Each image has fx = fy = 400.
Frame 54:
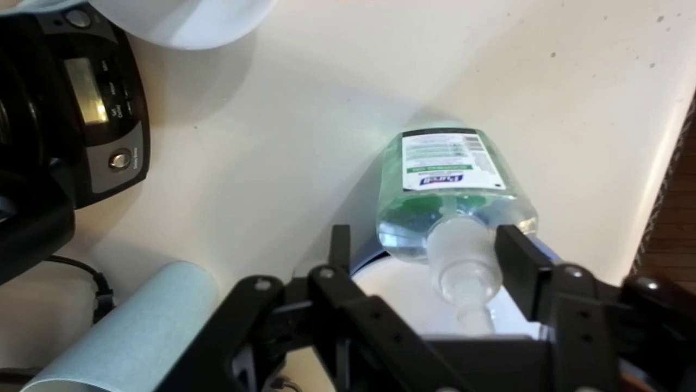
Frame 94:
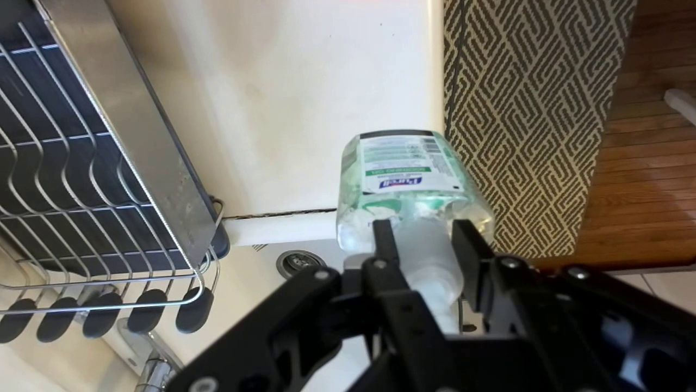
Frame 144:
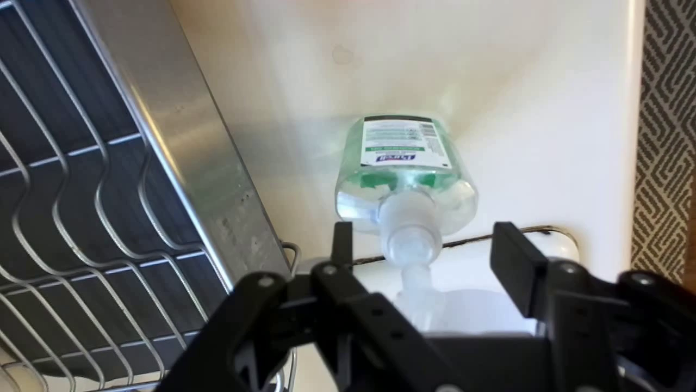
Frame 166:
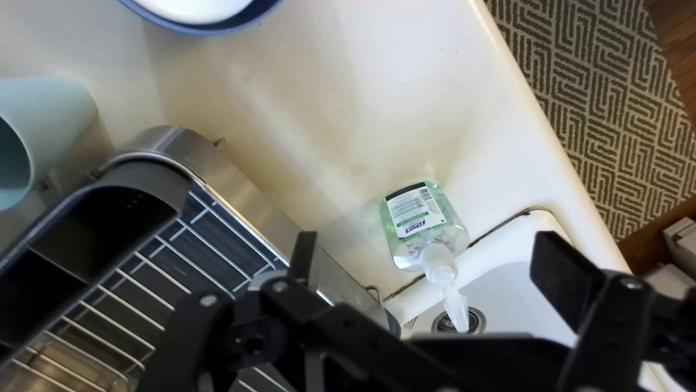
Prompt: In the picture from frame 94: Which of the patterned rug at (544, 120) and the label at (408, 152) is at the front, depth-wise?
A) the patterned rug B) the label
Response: B

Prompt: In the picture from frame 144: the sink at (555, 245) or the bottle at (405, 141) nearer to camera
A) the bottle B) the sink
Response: A

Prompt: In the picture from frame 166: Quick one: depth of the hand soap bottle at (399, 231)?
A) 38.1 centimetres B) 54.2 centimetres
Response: A

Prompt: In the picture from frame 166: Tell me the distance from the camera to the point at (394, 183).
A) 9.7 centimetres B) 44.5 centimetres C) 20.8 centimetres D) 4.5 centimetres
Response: B

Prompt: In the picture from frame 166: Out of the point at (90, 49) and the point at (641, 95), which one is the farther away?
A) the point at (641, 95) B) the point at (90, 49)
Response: A

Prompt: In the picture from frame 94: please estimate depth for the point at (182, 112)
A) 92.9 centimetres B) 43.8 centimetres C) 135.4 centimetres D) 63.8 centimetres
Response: B

